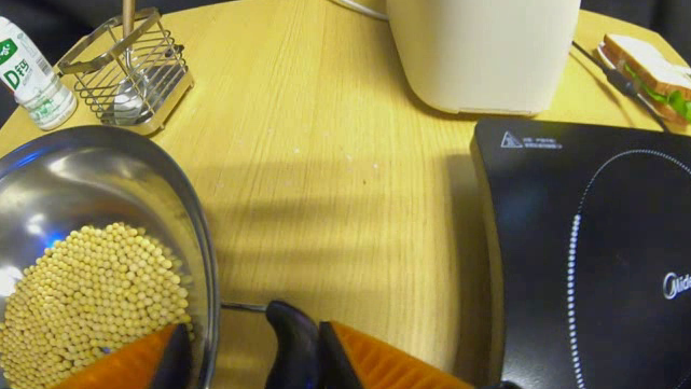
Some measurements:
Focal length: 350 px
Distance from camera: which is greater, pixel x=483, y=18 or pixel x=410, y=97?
Pixel x=410, y=97
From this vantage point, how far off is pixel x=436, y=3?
About 189 mm
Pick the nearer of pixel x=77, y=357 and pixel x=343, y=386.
Pixel x=343, y=386
